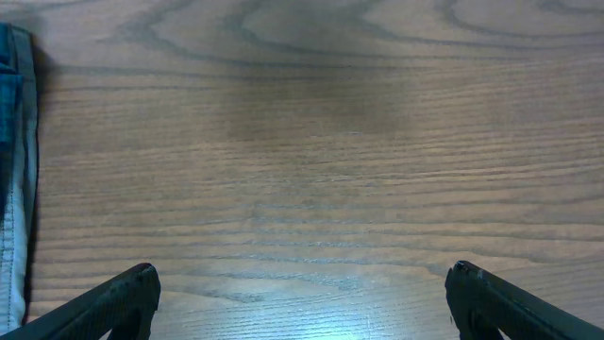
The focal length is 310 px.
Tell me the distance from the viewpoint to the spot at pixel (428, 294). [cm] about 26.6 cm
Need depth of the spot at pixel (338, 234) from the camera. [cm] about 27.0 cm
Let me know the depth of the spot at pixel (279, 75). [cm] about 28.4 cm
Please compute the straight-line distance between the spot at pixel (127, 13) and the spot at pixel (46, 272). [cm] about 24.3 cm
